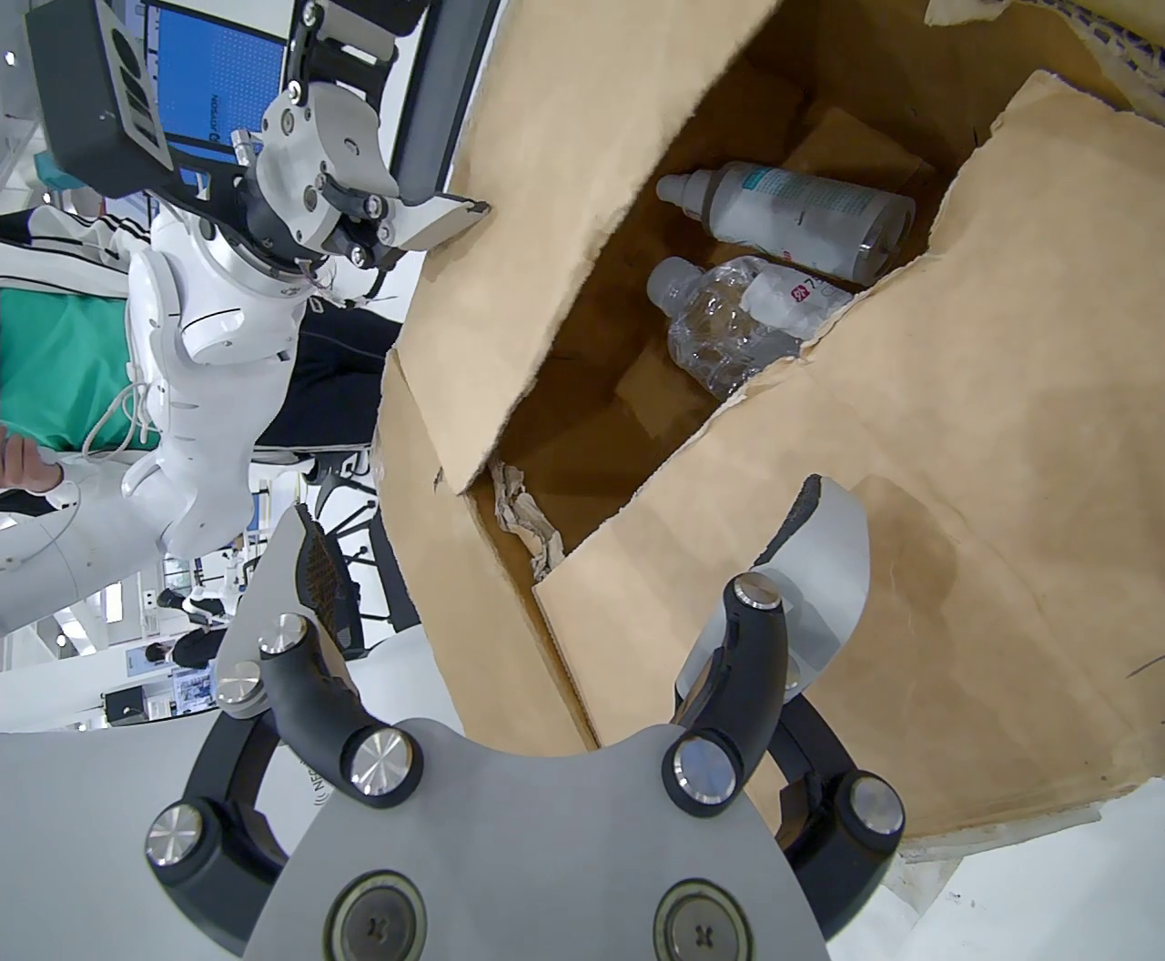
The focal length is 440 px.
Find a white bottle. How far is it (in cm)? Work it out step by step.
Location: (792, 218)
Edge pixels: (770, 255), (792, 171)
Size in pixels = sqrt((792 - 770)^2 + (255 - 171)^2) = 87 px
Real size ≈ 4.0 cm
Distance = focal length * real size / size in pixels = 440 * 4.0 / 87 = 20.2 cm
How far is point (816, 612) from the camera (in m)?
0.081
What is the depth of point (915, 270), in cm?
8.8
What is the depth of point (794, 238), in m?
0.204
